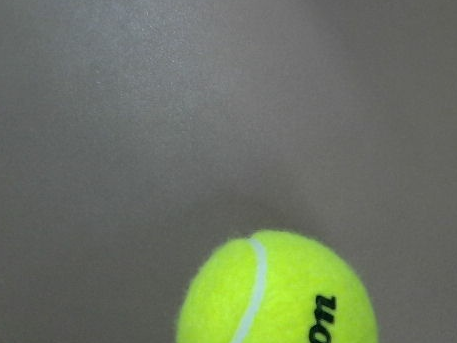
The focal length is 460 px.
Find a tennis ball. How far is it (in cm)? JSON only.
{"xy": [272, 287], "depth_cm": 13.6}
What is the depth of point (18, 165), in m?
0.210
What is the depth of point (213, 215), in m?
0.206
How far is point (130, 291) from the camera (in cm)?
19.5
